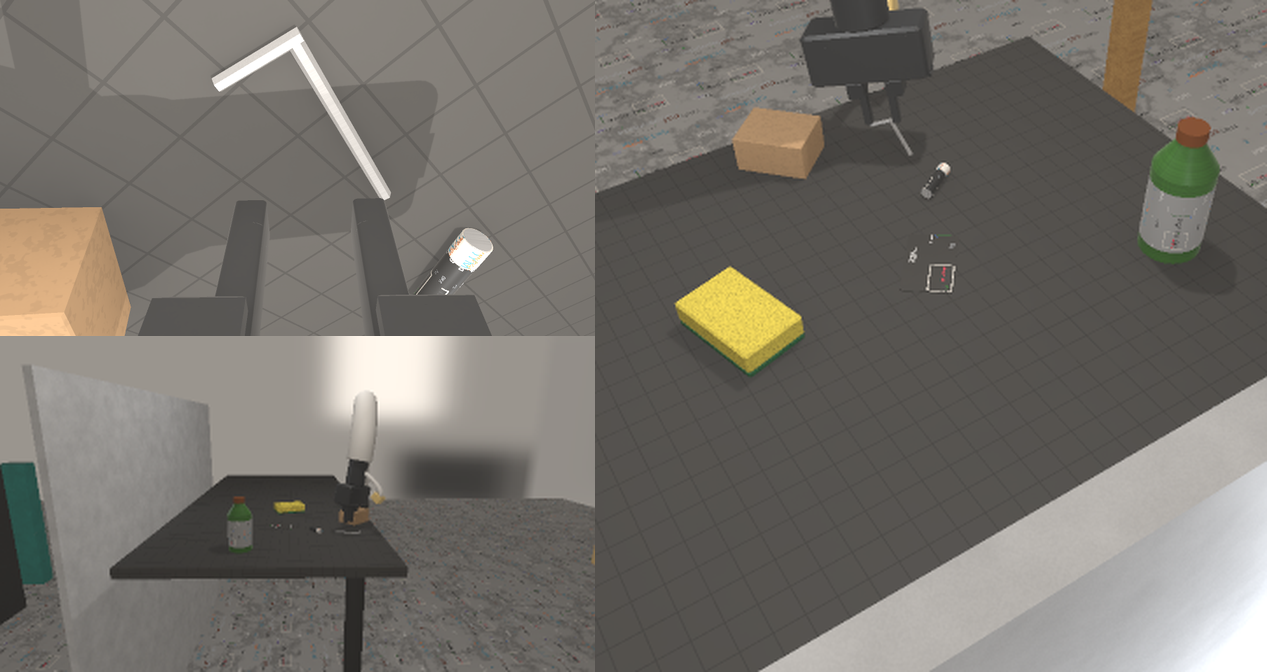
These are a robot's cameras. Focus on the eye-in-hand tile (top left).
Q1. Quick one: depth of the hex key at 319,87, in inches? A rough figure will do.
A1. 5 in.

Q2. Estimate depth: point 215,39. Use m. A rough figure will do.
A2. 0.11 m.

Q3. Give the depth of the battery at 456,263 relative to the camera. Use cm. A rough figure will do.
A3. 17 cm.

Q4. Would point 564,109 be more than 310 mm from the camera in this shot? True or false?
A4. False.

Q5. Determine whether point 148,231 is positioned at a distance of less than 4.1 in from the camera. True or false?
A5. False.

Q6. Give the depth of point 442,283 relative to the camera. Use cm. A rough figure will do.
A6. 18 cm.

